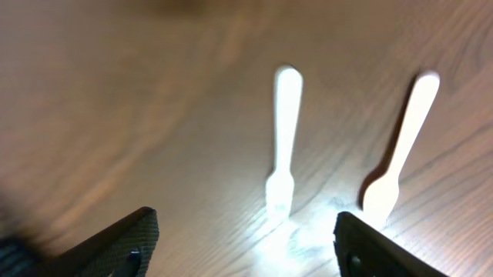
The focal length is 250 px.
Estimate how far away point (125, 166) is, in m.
0.279
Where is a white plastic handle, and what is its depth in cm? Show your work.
Position in the image: (288, 84)
Edges: (288, 66), (288, 171)
Span in the image = 171 - 66 = 105 px
Real span ≈ 10.8 cm
Depth = focal length * real span / span in the image = 250 * 10.8 / 105 = 25.7 cm
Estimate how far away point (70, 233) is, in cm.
30.0
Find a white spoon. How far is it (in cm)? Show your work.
Position in the image: (382, 191)
Edges: (370, 219), (436, 73)
Span in the image = sqrt((436 - 370)^2 + (219 - 73)^2) = 160 px
Real span ≈ 16.2 cm
Depth = focal length * real span / span in the image = 250 * 16.2 / 160 = 25.3 cm
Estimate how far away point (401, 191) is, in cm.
26.4
